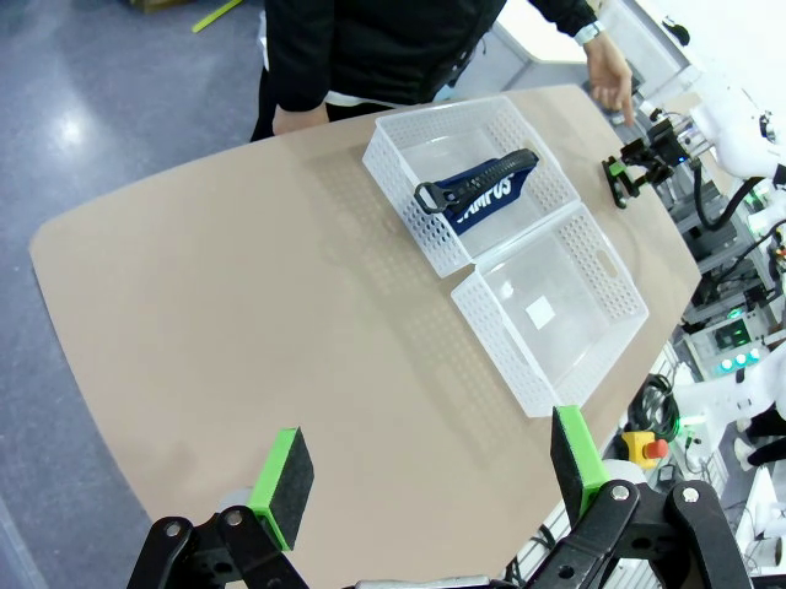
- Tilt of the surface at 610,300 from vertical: 7 deg
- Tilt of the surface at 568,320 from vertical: 90 deg
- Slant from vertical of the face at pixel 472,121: 12 deg
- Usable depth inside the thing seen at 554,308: 7 centimetres
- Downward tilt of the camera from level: 56 deg
